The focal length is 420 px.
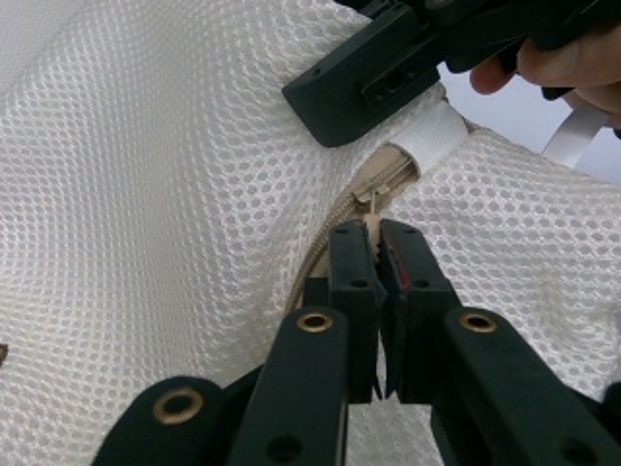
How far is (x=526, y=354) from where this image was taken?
0.060 m

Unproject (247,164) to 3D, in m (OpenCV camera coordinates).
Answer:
(-0.022, -0.024, 0.147)

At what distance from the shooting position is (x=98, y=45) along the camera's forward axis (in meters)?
0.183

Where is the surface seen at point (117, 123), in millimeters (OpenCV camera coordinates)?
(-82, -47, 182)

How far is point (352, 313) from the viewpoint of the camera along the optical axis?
7.8cm

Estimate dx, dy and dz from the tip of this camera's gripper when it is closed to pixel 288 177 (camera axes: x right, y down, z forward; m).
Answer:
(-0.022, -0.026, 0.031)

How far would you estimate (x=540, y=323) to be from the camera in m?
0.130

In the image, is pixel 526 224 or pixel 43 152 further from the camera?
pixel 43 152

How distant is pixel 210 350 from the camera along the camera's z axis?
0.145 metres

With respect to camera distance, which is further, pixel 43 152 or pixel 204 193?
pixel 43 152

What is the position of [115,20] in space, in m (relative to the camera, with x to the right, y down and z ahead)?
(-0.081, -0.089, 0.178)

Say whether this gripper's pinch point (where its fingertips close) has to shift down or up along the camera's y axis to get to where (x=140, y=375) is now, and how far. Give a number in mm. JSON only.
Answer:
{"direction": "down", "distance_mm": 43}

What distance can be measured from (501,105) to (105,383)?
1.026 ft

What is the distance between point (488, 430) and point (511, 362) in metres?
0.011

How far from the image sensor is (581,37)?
0.373 feet

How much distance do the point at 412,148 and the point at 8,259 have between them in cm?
17.0

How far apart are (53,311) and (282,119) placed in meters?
0.117

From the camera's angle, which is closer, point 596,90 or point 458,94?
point 596,90

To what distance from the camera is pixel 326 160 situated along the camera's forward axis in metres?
0.141

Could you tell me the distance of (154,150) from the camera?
17.1cm

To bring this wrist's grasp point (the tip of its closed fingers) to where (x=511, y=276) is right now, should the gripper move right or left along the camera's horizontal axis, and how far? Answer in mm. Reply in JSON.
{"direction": "right", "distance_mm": 49}

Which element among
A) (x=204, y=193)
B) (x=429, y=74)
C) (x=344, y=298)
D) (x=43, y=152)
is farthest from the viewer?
(x=43, y=152)

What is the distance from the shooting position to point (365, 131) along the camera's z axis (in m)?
0.129

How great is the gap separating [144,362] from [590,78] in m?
0.174

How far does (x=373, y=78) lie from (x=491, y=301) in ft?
0.263

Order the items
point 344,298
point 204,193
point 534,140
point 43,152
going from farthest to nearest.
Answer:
point 534,140
point 43,152
point 204,193
point 344,298

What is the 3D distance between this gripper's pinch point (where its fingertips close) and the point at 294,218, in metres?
0.039
